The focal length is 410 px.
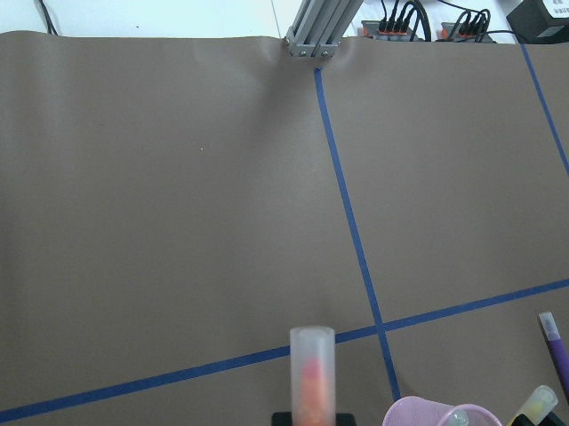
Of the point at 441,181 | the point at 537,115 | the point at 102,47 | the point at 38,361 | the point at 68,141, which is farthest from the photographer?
the point at 537,115

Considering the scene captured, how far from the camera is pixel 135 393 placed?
404 millimetres

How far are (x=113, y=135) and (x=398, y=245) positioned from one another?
37.1cm

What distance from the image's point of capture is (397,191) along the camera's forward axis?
0.554 metres

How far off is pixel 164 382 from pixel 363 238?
0.281 m

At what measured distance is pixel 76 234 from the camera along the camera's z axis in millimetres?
430

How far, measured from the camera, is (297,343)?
16.0 cm

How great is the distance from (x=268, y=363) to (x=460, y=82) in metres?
0.504

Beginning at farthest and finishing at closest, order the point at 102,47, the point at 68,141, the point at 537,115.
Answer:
1. the point at 537,115
2. the point at 102,47
3. the point at 68,141

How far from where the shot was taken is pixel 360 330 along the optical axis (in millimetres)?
485

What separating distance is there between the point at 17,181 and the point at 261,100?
0.293 meters

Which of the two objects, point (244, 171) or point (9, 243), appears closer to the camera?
point (9, 243)

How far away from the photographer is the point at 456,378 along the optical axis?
19.76 inches

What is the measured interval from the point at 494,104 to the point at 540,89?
110 millimetres

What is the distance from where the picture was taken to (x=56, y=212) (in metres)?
0.430

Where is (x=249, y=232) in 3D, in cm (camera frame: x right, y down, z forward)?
(-4.1, 2.0, 48.1)

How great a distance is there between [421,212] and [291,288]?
21.3 cm

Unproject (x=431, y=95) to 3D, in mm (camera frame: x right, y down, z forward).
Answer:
(219, -178, 615)

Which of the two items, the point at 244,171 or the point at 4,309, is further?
the point at 244,171

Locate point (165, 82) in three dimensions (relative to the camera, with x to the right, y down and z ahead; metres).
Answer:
(-0.145, -0.162, 0.503)

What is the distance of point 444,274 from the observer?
538 mm

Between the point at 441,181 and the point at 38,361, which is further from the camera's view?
the point at 441,181

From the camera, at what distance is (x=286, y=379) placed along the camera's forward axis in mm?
447
